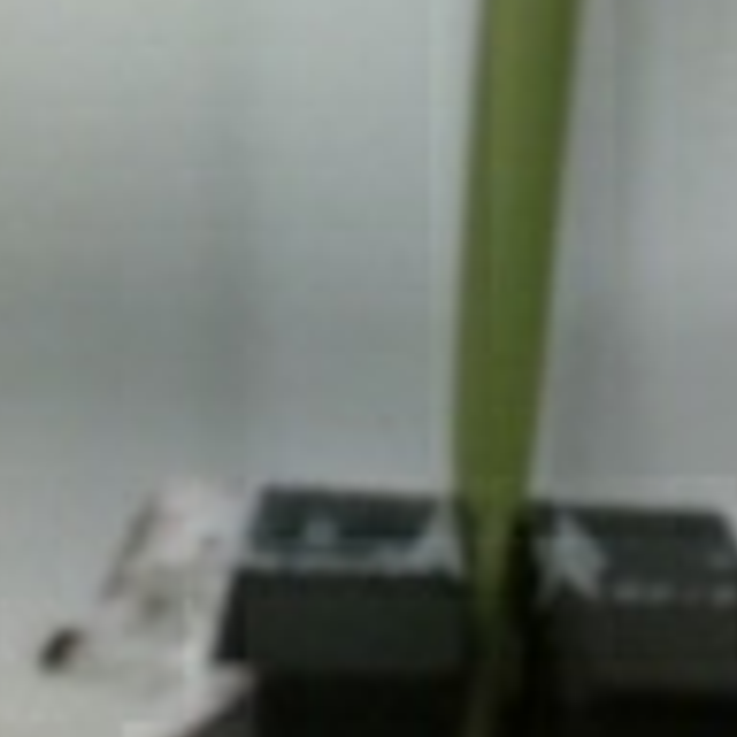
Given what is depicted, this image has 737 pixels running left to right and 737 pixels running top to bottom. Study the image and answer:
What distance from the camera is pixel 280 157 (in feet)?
0.406

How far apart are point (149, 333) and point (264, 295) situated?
1.3 centimetres

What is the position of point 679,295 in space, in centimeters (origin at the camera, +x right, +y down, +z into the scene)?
(3.3, -0.8, 12.3)

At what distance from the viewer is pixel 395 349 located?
0.127 m

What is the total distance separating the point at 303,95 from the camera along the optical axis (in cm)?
12.2

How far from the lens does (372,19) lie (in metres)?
0.121

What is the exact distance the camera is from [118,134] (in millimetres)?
125

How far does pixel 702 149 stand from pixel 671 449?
0.032 m

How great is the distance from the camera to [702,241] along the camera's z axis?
122 mm

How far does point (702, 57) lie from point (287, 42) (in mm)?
42

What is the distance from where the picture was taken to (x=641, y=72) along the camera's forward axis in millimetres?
119

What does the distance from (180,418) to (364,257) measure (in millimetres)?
27

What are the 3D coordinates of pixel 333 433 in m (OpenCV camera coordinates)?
(-0.004, 0.007, 0.128)

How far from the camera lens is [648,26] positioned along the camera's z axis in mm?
119

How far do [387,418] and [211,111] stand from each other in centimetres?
3.7

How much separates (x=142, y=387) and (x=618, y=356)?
5.2 centimetres

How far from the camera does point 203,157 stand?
4.89 inches

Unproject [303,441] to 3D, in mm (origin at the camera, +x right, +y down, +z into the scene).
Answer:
(-7, 8, 128)
